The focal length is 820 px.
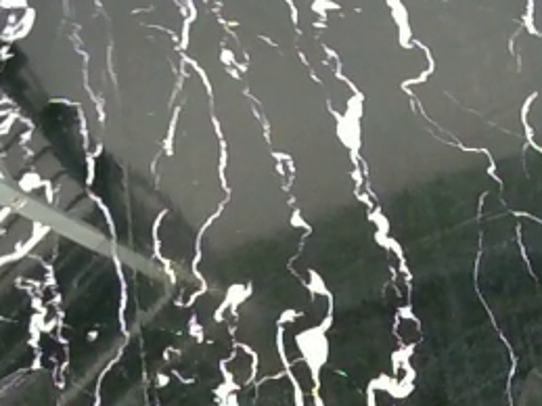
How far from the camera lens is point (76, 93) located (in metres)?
0.480

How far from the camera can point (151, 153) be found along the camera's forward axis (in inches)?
17.50

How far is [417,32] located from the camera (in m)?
0.405

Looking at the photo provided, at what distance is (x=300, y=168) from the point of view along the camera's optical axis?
40.6cm

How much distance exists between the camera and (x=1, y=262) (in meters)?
0.462

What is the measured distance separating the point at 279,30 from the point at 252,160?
7.2cm

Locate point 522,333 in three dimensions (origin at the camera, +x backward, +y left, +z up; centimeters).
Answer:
(-33.8, -10.6, -5.5)

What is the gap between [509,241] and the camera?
1.159ft

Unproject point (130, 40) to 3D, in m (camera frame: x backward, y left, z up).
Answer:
(-0.476, 0.079, 0.091)

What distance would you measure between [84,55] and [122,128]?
0.194 feet

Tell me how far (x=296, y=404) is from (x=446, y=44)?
18.4cm

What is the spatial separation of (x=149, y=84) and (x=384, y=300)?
0.185 meters

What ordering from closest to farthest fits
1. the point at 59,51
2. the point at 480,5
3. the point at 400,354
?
the point at 400,354 → the point at 480,5 → the point at 59,51

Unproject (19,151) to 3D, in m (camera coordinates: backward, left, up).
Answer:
(-0.482, 0.145, 0.029)

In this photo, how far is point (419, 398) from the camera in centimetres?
34.6

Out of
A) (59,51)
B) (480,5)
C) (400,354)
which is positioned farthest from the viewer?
(59,51)

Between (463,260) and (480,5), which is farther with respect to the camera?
(480,5)

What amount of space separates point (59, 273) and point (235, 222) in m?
0.105

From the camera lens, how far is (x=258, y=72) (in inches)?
17.09

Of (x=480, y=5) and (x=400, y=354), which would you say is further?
(x=480, y=5)

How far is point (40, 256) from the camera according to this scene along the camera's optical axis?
0.451 metres

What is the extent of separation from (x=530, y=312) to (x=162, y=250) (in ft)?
0.610

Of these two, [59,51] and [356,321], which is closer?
[356,321]
